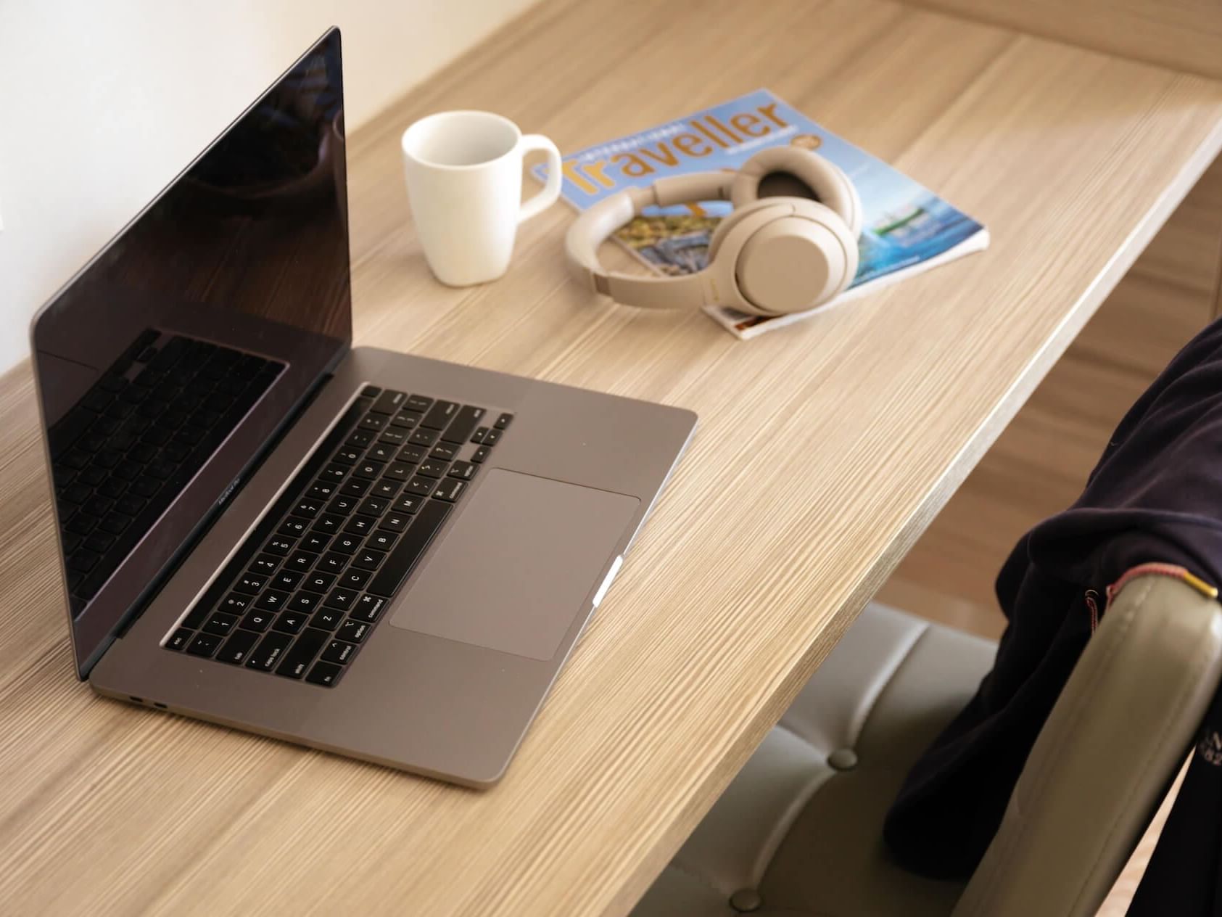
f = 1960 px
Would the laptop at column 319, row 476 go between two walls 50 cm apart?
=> Yes
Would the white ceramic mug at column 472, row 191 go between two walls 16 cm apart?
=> Yes
